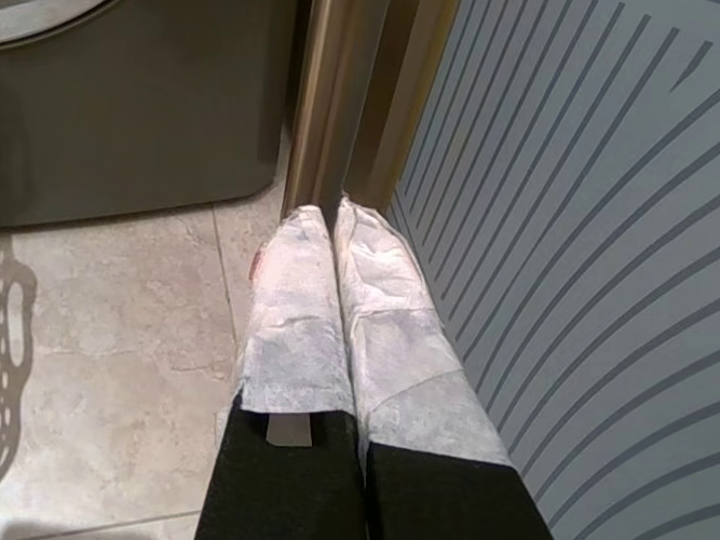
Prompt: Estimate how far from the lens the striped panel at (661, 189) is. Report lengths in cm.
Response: Looks like 21.0 centimeters.

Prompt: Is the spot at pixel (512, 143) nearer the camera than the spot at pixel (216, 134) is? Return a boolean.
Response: True

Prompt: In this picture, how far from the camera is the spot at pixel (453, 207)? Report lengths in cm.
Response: It's roughly 34.1 centimeters from the lens.

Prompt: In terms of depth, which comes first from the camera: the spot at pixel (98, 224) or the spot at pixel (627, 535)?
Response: I'd say the spot at pixel (627, 535).

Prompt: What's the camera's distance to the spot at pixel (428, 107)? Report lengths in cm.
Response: Depth: 35.9 centimeters.

